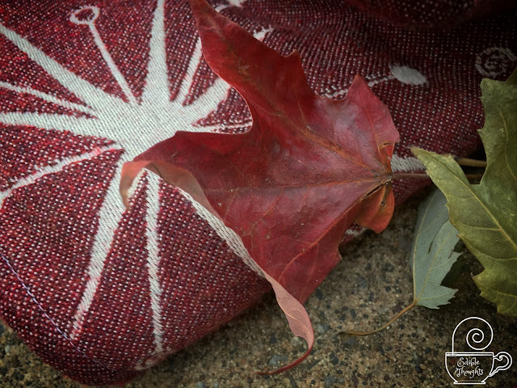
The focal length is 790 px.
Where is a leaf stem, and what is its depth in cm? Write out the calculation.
Location: (426, 176)
Edge pixels: (391, 176), (482, 176)
Span in the image = 482 − 391 = 91 px
True span ≈ 2.7 cm
Distance from the camera = focal length × true span ÷ span in the image = 790 × 2.7 ÷ 91 = 23.4 cm
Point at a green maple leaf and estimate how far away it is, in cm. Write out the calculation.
Location: (433, 253)
Edge pixels: (430, 308), (436, 190)
Span in the image = √((436 − 430)² + (308 − 190)²) = 118 px
True span ≈ 3.9 cm
Distance from the camera = focal length × true span ÷ span in the image = 790 × 3.9 ÷ 118 = 26.1 cm
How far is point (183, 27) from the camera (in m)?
0.265
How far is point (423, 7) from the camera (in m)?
0.236
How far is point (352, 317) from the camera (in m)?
0.268
